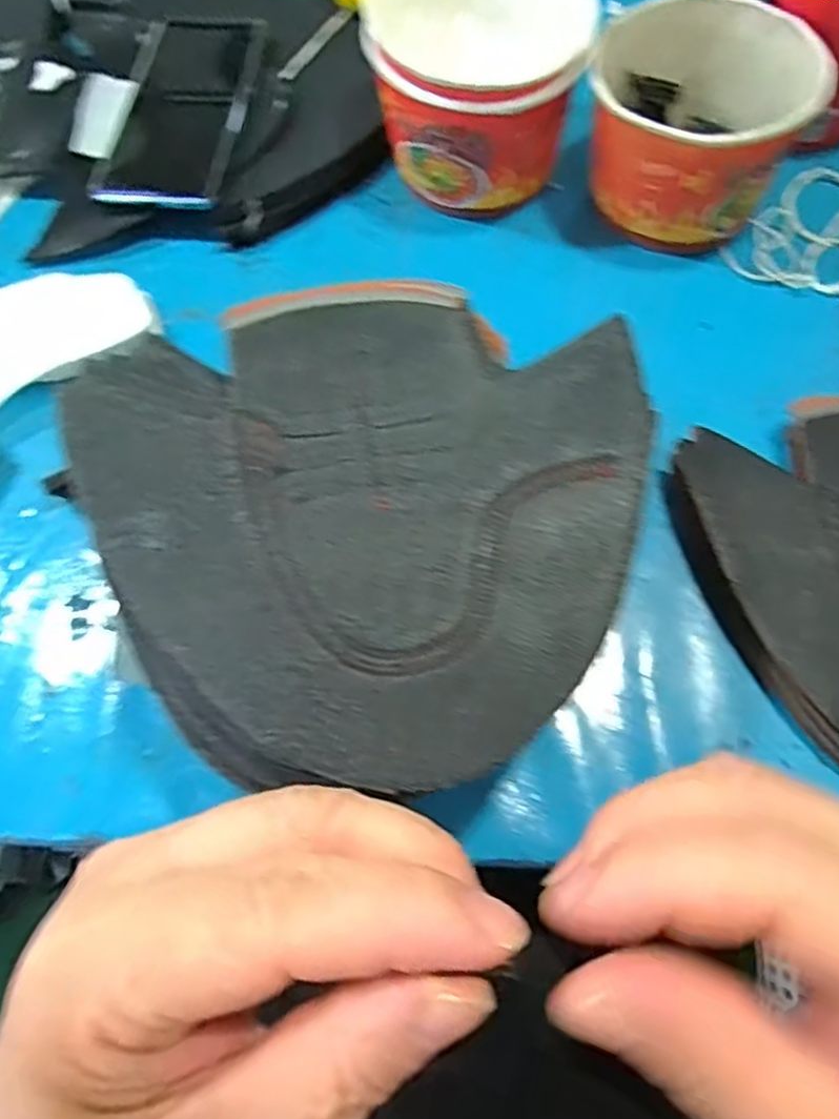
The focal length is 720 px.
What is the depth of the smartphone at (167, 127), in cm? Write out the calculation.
Edges: (217, 21), (145, 207)
True size across the line of sight ≈ 12.1 cm
Size in the image = √((217 - 145)² + (207 - 21)²) = 199 px
Depth = focal length × true size / size in the image = 720 × 12.1 / 199 = 43.8 cm
